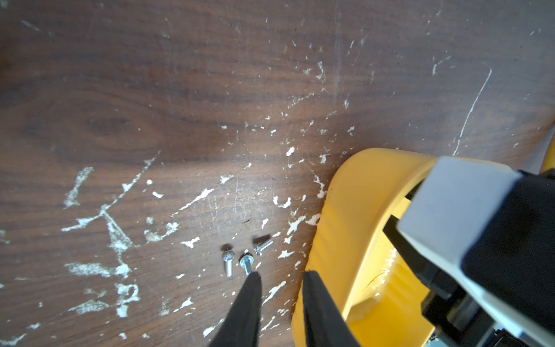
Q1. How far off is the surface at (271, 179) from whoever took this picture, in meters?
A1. Looks like 0.15m.

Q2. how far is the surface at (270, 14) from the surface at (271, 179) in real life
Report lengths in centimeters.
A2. I'd say 10cm.

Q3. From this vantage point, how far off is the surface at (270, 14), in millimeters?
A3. About 112mm.

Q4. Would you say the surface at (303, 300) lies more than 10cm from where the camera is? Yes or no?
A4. no

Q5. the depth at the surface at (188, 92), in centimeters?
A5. Close to 11cm.

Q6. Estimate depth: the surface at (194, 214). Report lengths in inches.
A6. Somewhere near 5in.

